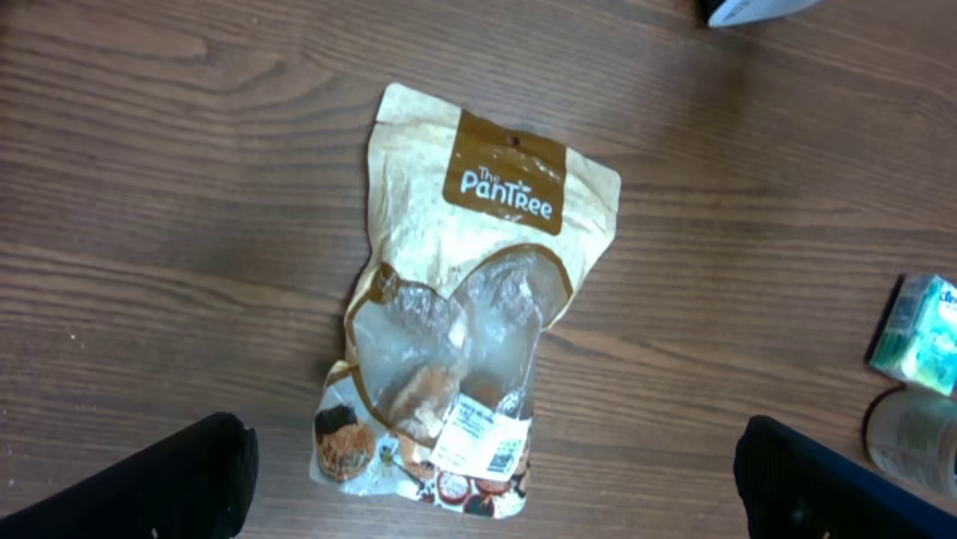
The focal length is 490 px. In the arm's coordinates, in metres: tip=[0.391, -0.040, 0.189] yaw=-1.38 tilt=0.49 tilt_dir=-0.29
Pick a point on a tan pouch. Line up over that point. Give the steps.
Tan pouch: pixel (494, 204)
Going straight down, the gripper lands at: (401, 324)
Error right in the picture: about 0.048 m
Error up in the picture: about 0.065 m
Picture right, in the arm's axes = (cos(yaw), sin(yaw)) = (cos(-1.38), sin(-1.38)) = (0.190, -0.982)
Picture up, in the arm's axes = (-sin(yaw), cos(yaw)) = (0.982, 0.190)
Move = error right * picture right + error up * picture up = 0.048 * (0.190, -0.982) + 0.065 * (0.982, 0.190) = (0.073, -0.035) m
New position = tip + move = (0.391, -0.040) + (0.073, -0.035) = (0.464, -0.075) m
Distance to move = sqrt(0.073^2 + (-0.035)^2) = 0.081 m
Lined up already (within 0.02 m)? 0.081 >= 0.02, so no
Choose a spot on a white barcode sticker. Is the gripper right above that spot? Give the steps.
White barcode sticker: pixel (480, 443)
Going straight down, the gripper lands at: (401, 324)
Error right in the picture: about 0.042 m
Error up in the picture: about -0.065 m
Picture right, in the arm's axes = (cos(yaw), sin(yaw)) = (cos(-1.38), sin(-1.38)) = (0.190, -0.982)
Picture up, in the arm's axes = (-sin(yaw), cos(yaw)) = (0.982, 0.190)
Move = error right * picture right + error up * picture up = 0.042 * (0.190, -0.982) + (-0.065) * (0.982, 0.190) = (-0.056, -0.054) m
New position = tip + move = (0.391, -0.040) + (-0.056, -0.054) = (0.335, -0.094) m
Distance to move = sqrt((-0.056)^2 + (-0.054)^2) = 0.078 m
Lined up (within 0.02 m)? 0.078 >= 0.02, so no
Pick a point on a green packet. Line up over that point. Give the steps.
Green packet: pixel (915, 351)
Going straight down, the gripper lands at: (401, 324)
Error right in the picture: about 0.361 m
Error up in the picture: about -0.028 m
Picture right, in the arm's axes = (cos(yaw), sin(yaw)) = (cos(-1.38), sin(-1.38)) = (0.190, -0.982)
Picture up, in the arm's axes = (-sin(yaw), cos(yaw)) = (0.982, 0.190)
Move = error right * picture right + error up * picture up = 0.361 * (0.190, -0.982) + (-0.028) * (0.982, 0.190) = (0.041, -0.360) m
New position = tip + move = (0.391, -0.040) + (0.041, -0.360) = (0.432, -0.400) m
Distance to move = sqrt(0.041^2 + (-0.360)^2) = 0.362 m
Lined up already (within 0.02 m)? 0.362 >= 0.02, so no
